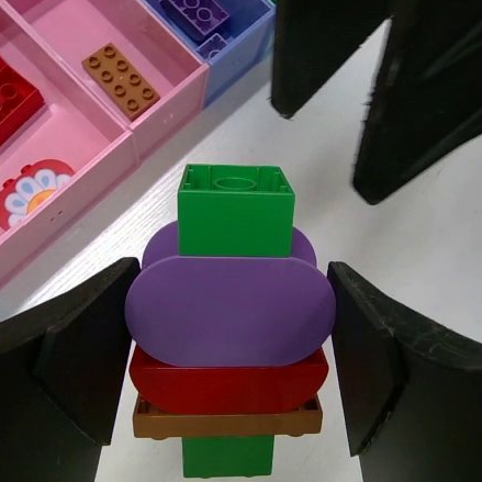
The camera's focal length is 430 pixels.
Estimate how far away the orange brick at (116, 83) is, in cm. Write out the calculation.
True size: about 3.2 cm
Edge pixels: (106, 93), (134, 68)
Size in pixels = sqrt((134 - 106)^2 + (93 - 68)^2) = 38 px
Depth = focal length * true size / size in pixels = 430 * 3.2 / 38 = 36.2 cm
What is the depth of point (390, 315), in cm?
9.5
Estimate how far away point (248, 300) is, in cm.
12.5
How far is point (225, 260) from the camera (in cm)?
12.1
